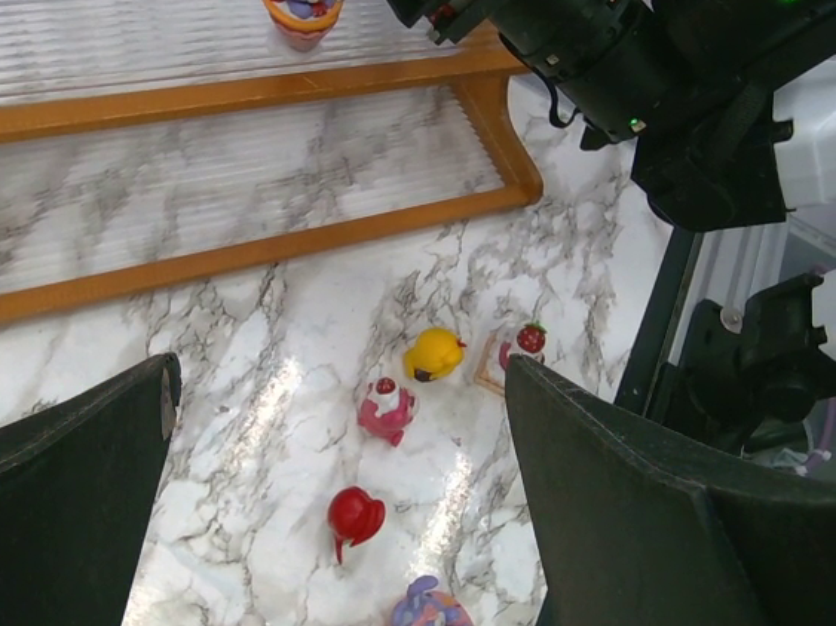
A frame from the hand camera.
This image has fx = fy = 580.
(1) What gripper opening do I need for the yellow toy located at 435,355 (cm)? No need to be exact.
Solution: 4 cm.
(2) Planning a pinch grasp on the pink toy located at 388,407: how wide is it (cm)? No need to be exact.
Solution: 3 cm.
(3) How far does the pink toy located at 388,407 lie from the point of view of this shot (cm)? No need to be exact.
Solution: 40 cm.
(4) Give me the depth of the red toy located at 355,516. I need it in cm. No need to be exact.
Solution: 38 cm.
